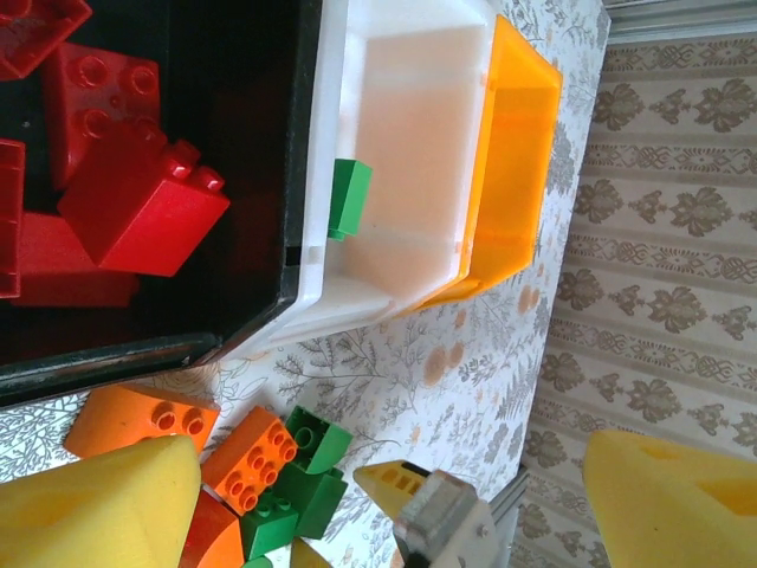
### sideways and vertical correction to aim the gripper at the white bin located at [413, 130]? (Unit: cm) Use signs: + is left and down.
[-1.5, -3.6]

### For the orange bin located at [519, 155], give the up-or-down offset from the gripper's boresight in the wrist image. (Unit: cm) Positive means down.
-0.8

### How should I move, left or right, to get my gripper in line with the black bin located at [120, 361]?
left

### the depth at the white bin located at [413, 130]? (Unit: cm)
26.2

### On which side, left or right, of the fingers is the orange bin located at [519, 155]?
right

### Along the gripper's forward direction, how far do the fingertips have left to the orange bin located at [519, 155]? (Unit: cm)
28.7

